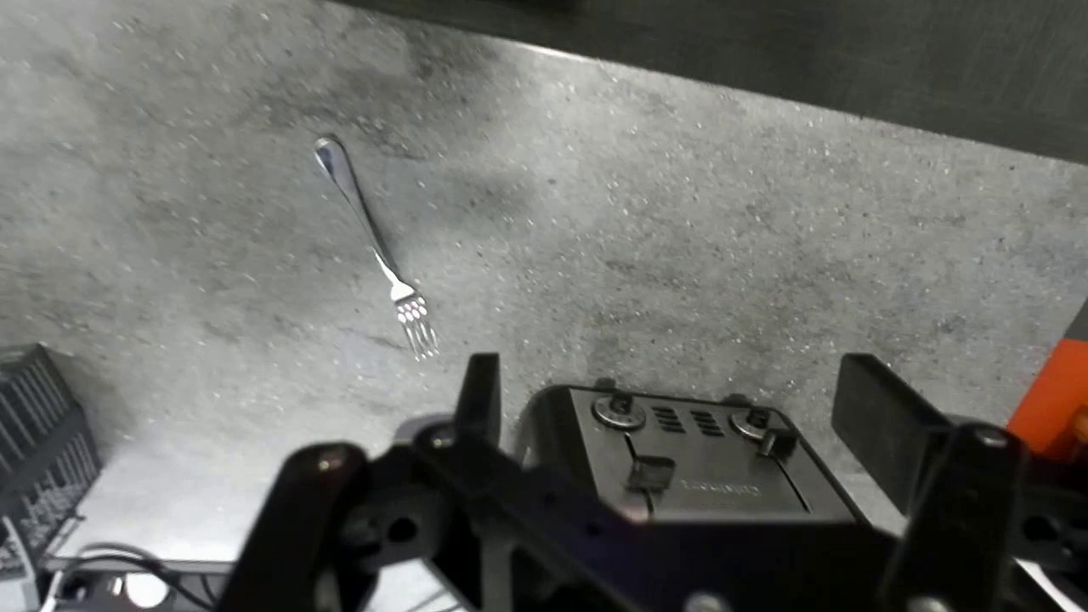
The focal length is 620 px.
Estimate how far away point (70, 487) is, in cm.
54.2
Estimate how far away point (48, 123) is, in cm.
45.0
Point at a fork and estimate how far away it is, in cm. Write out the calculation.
Pixel: (410, 303)
Endpoints: (325, 136), (433, 355)
Apparent size = sqrt((433 - 325)**2 + (355 - 136)**2) = 244 px
True size ~ 21.1 cm
Depth = focal length * true size / apparent size = 620 * 21.1 / 244 = 53.6 cm
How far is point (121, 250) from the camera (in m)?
0.498
